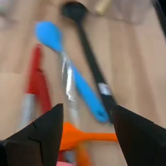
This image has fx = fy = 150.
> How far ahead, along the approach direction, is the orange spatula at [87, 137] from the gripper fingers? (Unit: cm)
Around 8.0cm to go.
